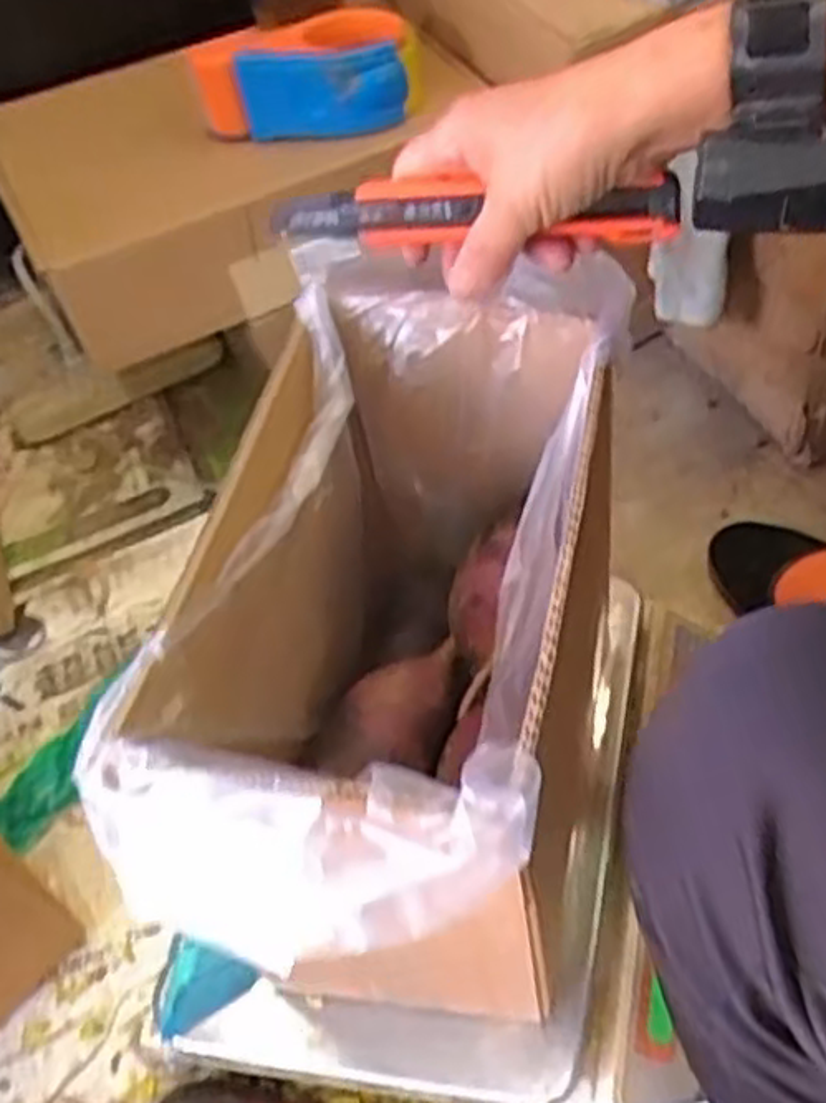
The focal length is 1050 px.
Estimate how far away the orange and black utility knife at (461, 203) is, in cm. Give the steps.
Edge pixels: (278, 213), (681, 208)
Actual size across the line of sight ≈ 17.9 cm
Size in pixels = sqrt((681 - 278)^2 + (213 - 208)^2) = 403 px
Depth = focal length * actual size / size in pixels = 1050 * 17.9 / 403 = 46.6 cm
